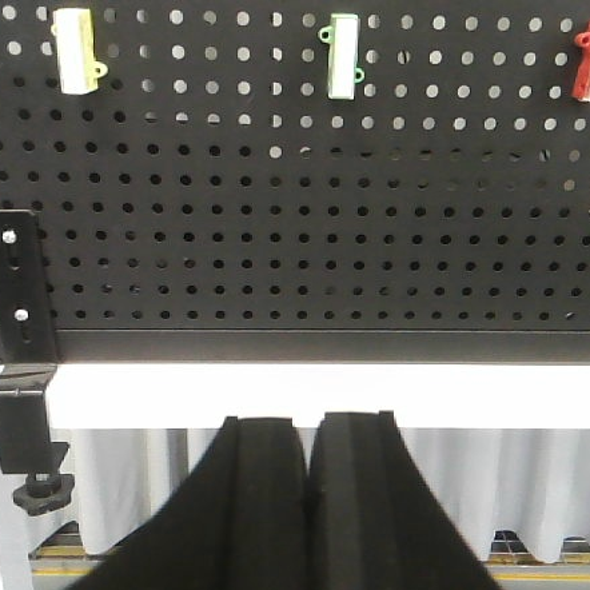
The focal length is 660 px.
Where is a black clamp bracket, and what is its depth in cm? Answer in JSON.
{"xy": [30, 453], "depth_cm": 37.9}
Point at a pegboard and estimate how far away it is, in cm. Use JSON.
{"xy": [462, 212], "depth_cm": 36.4}
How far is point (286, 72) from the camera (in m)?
0.33
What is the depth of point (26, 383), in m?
0.37
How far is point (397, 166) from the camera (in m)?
0.35
